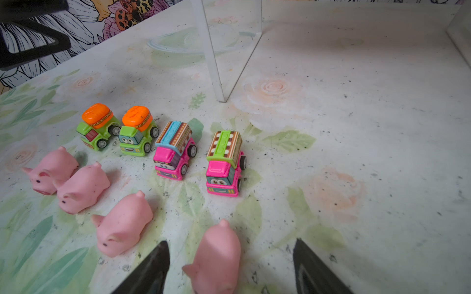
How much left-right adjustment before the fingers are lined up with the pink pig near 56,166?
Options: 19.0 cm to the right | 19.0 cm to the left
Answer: 19.0 cm to the left
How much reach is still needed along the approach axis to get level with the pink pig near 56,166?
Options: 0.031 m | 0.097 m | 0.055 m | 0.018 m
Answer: 0.097 m
